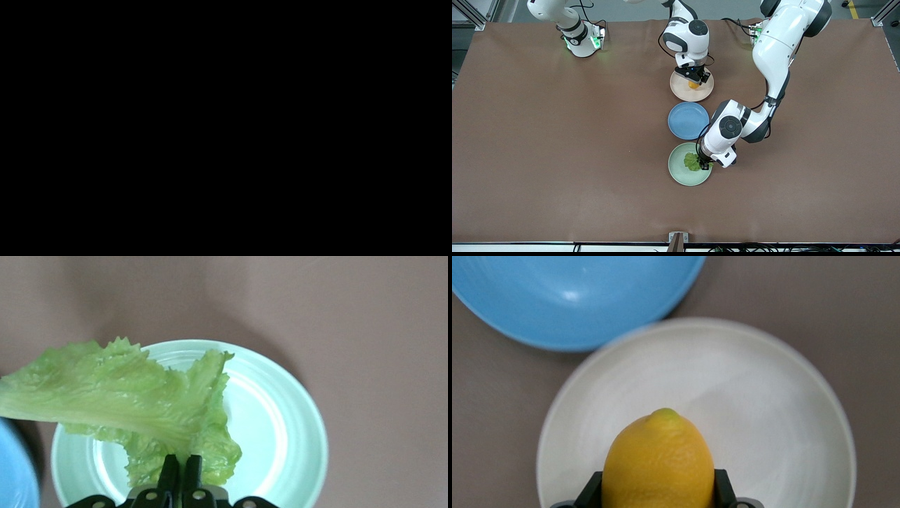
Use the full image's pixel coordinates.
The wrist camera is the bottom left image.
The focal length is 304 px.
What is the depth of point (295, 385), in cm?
19.8
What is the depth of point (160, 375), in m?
0.15
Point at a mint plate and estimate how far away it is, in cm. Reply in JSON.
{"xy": [277, 414], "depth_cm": 22.3}
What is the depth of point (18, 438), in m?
0.22
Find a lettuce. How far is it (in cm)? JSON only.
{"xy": [117, 394], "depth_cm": 14.3}
